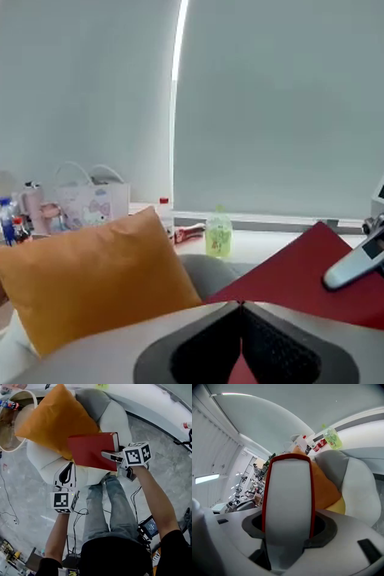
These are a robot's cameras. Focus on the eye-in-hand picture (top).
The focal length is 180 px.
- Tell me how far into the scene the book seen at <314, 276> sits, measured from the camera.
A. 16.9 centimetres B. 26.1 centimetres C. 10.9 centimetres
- A
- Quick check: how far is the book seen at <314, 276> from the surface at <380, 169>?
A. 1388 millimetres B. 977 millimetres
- B
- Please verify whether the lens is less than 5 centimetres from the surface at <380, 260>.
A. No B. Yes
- A
